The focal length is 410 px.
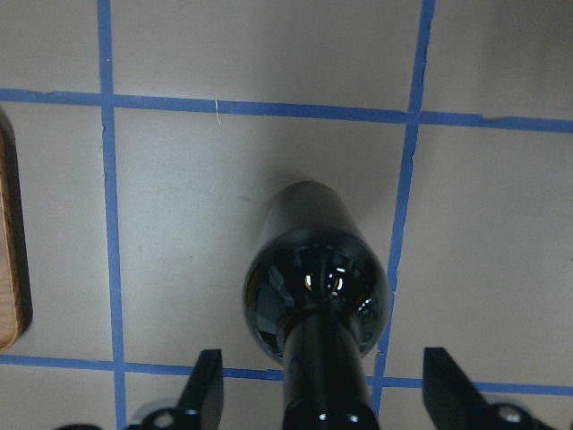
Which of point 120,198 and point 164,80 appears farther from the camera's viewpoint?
point 120,198

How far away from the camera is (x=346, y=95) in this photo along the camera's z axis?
0.32 metres

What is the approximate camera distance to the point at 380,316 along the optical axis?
192mm

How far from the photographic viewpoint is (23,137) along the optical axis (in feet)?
1.10

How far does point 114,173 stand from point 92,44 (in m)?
0.10

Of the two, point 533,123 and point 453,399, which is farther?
point 533,123

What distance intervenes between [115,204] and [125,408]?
7.96 inches

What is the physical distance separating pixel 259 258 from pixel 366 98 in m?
0.18

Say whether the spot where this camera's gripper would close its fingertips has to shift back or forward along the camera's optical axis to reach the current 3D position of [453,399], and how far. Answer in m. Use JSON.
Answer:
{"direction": "back", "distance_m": 0.039}

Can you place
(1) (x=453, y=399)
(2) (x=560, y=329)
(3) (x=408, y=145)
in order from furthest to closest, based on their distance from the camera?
(2) (x=560, y=329) → (3) (x=408, y=145) → (1) (x=453, y=399)

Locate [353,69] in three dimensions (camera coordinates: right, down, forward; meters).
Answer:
(0.048, -0.111, 0.319)

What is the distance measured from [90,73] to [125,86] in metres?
0.03

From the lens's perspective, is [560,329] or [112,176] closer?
[112,176]

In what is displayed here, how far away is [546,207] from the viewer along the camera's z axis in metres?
0.34

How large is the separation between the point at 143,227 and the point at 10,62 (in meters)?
0.16

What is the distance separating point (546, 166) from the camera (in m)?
0.33

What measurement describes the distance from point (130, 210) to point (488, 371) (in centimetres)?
35.2

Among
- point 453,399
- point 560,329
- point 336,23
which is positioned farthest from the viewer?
point 560,329

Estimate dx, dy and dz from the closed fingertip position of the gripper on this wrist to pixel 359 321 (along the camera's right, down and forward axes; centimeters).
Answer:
(1.8, -1.3, 1.7)

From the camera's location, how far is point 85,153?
338mm

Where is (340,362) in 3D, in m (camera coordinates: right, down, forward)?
(0.016, 0.048, 0.134)

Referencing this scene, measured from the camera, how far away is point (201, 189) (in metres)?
0.34

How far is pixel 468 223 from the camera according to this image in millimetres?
347

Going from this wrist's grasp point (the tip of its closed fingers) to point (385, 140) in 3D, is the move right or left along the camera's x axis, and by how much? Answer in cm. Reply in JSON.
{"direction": "right", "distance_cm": 6.4}

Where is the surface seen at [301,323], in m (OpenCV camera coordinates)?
(0.004, 0.043, 0.162)

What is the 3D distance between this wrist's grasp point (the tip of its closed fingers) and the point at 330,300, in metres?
0.03

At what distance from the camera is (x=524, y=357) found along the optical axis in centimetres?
37.7
